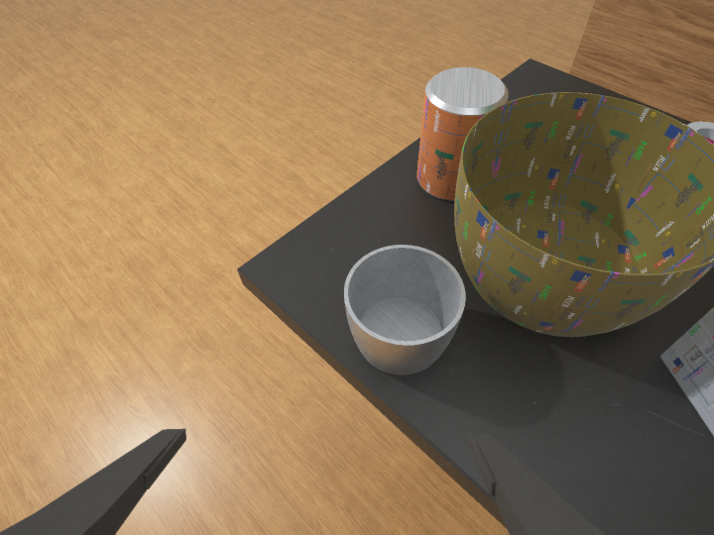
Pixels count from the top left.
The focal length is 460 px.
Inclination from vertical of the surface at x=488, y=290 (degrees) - 16°
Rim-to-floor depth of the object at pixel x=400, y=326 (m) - 0.06 m
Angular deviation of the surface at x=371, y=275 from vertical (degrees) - 5°
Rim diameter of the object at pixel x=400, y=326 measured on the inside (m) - 0.08 m
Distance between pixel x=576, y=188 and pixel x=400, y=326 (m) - 0.23 m
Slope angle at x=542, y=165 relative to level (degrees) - 78°
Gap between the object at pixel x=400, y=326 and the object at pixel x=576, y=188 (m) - 0.02 m
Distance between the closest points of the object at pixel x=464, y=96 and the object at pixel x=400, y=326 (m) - 0.12 m
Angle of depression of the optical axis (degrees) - 53°
